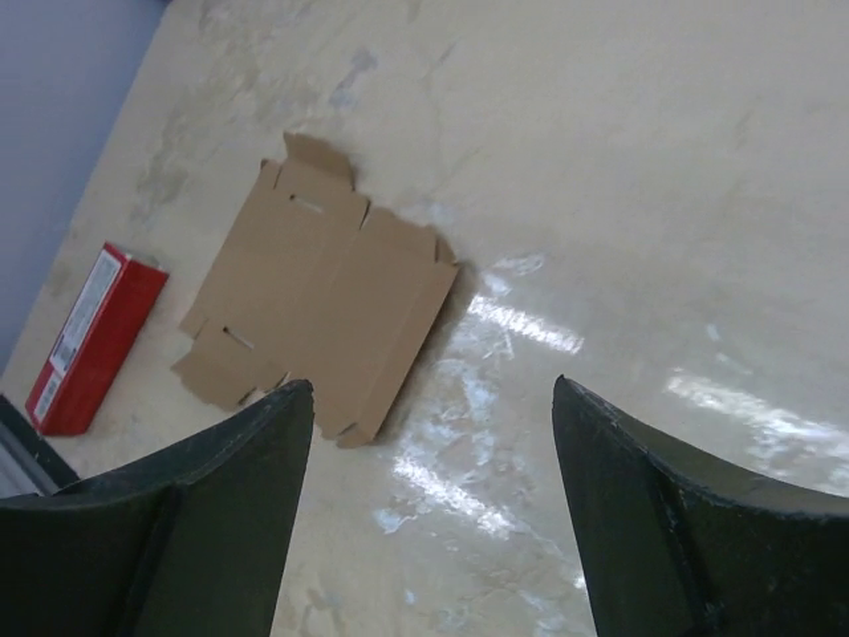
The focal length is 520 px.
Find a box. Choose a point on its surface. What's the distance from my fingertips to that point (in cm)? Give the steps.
Where the fingertips would meet: at (430, 389), depth ≈ 14.9 cm
Box: at (125, 282), depth ≈ 47.3 cm
Forward = object depth − fingertip depth = 47.3 − 14.9 = 32.4 cm
Right of the fingertips ≈ -28.2 cm
Down from the fingertips ≈ -5.9 cm
Total distance = √(forward² + right² + down²) = √(32.4² + (-28.2)² + (-5.9)²) = 43.4 cm
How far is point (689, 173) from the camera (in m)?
0.30
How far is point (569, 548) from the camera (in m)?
0.28
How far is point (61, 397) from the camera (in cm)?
47.7
